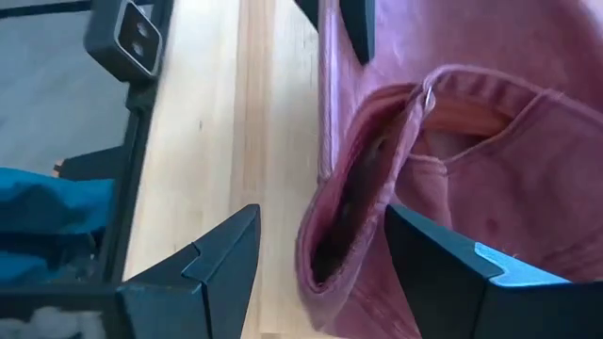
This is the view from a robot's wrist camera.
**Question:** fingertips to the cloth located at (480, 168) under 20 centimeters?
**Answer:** Yep

